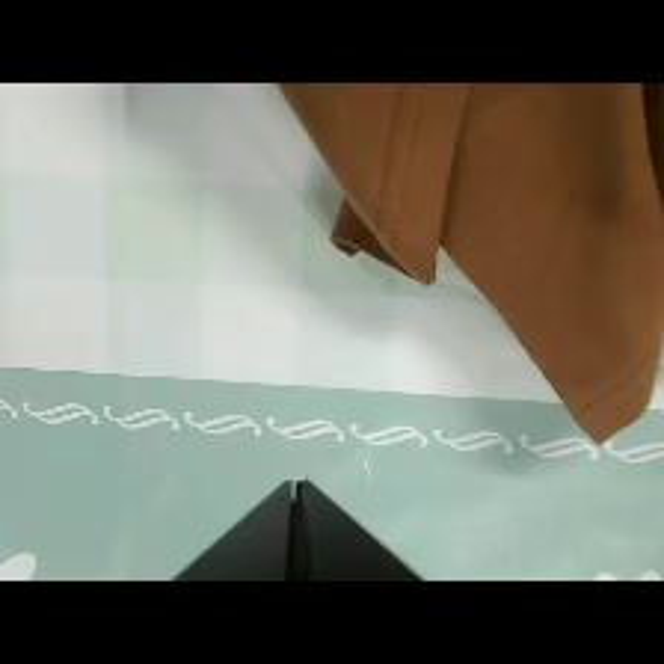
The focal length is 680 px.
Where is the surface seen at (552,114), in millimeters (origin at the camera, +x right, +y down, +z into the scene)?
(93, -90, 241)

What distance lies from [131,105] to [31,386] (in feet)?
0.417

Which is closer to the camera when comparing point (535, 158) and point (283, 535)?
point (283, 535)

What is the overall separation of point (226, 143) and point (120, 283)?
7.3 centimetres

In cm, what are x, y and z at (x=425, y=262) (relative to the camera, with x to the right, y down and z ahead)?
(4.9, -3.8, 24.1)

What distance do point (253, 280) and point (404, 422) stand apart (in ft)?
0.293

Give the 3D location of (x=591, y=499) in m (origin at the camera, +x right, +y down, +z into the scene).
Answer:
(0.133, 0.057, 0.298)

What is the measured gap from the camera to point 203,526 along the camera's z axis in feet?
1.026

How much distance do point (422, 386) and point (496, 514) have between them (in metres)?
0.069

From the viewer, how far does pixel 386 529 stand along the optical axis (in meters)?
0.308

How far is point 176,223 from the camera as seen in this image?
28.0 cm

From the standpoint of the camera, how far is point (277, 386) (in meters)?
0.293

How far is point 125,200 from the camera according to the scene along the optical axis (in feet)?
0.915

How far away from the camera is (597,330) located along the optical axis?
247 mm

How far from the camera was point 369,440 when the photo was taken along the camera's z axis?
29.7 centimetres

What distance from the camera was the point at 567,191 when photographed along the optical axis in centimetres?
24.4

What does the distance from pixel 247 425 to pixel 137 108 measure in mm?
138

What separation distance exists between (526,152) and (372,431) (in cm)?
12.7

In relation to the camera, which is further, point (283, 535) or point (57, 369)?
point (57, 369)

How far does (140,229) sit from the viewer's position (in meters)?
0.281

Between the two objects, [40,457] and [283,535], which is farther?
[40,457]
